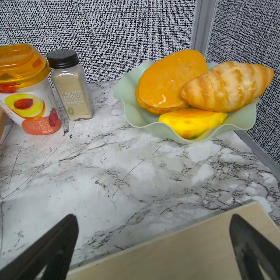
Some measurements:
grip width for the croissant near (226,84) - 71 millimetres
